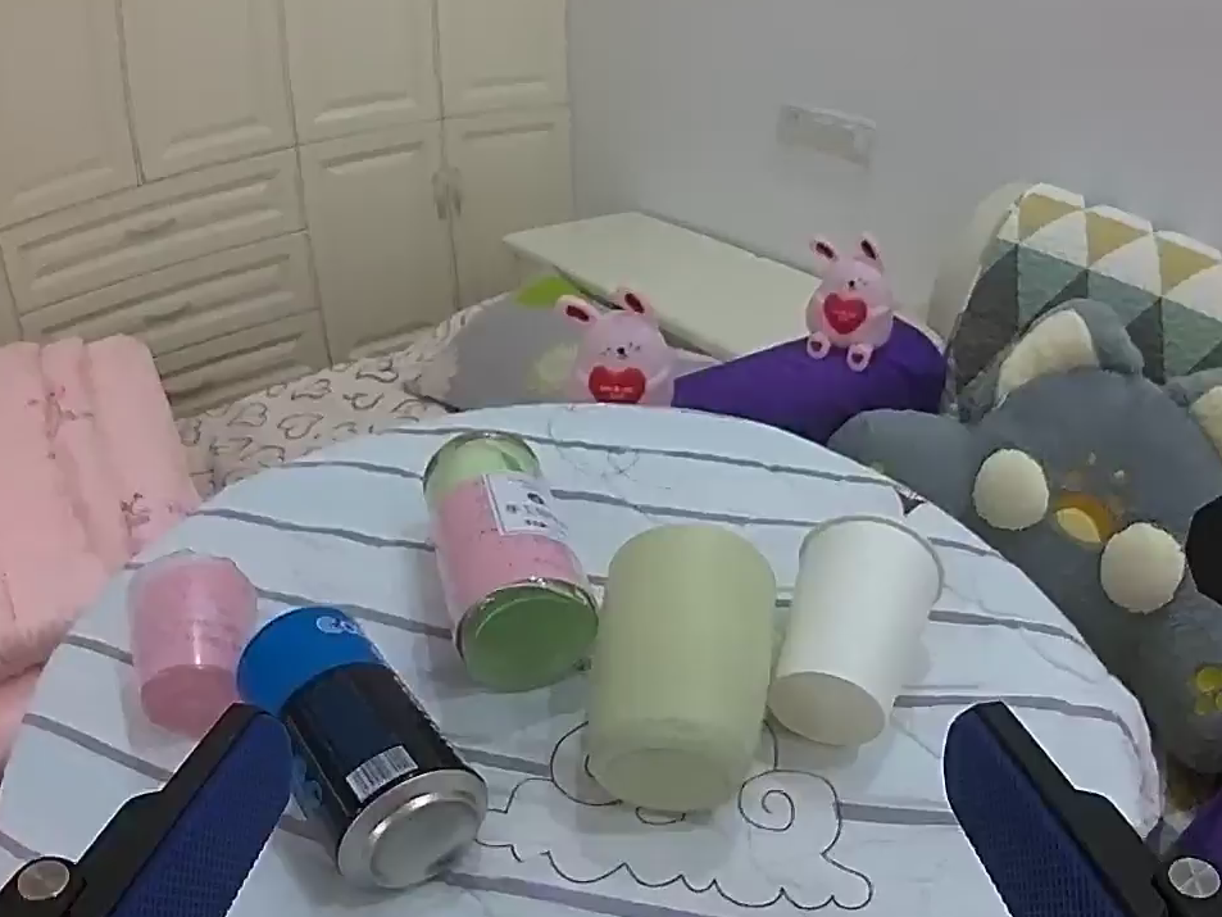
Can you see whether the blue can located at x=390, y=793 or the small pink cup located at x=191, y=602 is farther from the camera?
the small pink cup
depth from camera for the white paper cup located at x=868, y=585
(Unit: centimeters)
32.7 centimeters
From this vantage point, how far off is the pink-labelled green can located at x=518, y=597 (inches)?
13.0 inches
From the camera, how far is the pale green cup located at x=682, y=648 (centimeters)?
29.7 centimeters
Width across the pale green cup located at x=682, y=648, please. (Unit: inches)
2.8 inches
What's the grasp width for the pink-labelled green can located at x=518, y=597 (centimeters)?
6.3 centimeters
